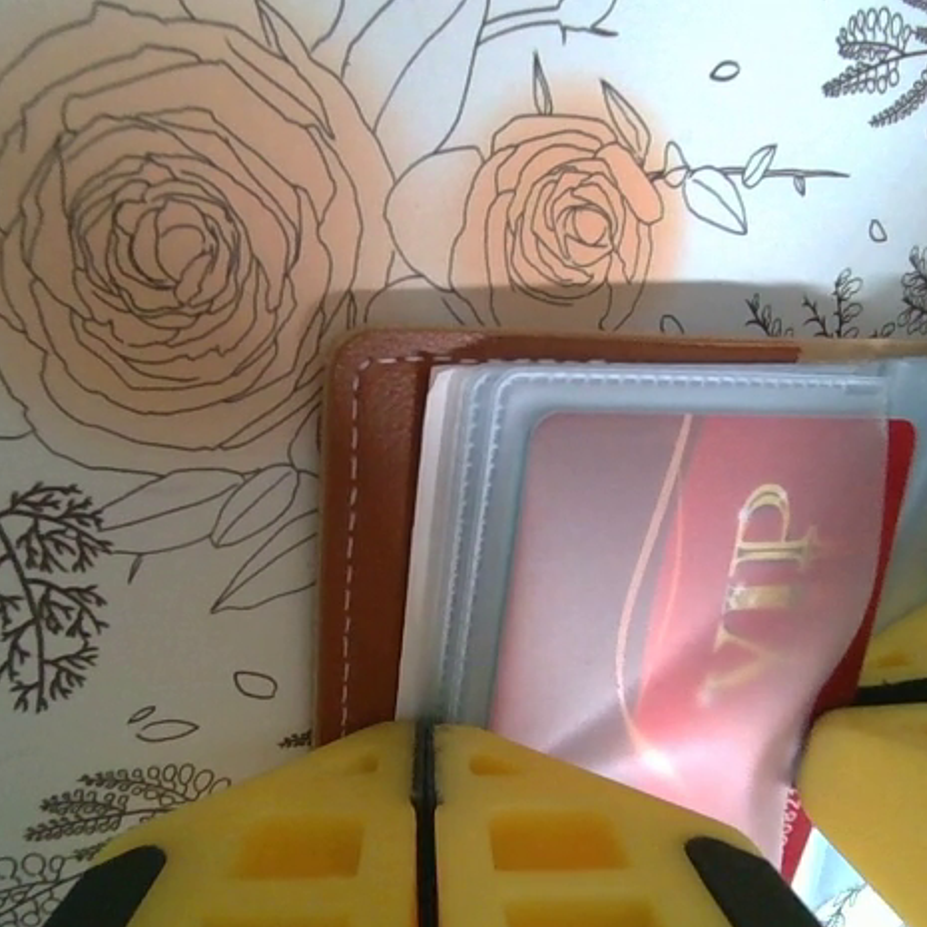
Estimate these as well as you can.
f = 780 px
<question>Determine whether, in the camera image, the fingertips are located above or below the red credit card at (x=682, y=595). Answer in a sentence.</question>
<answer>The fingertips appear below the red credit card at (x=682, y=595) in the camera image.</answer>
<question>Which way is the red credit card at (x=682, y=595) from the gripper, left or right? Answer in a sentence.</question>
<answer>Relative to the gripper, the red credit card at (x=682, y=595) is on the right.</answer>
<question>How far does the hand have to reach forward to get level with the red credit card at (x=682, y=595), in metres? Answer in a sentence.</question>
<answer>The forward distance from the fingertips along the gripper's pointing direction to the red credit card at (x=682, y=595) is 0.008m.</answer>
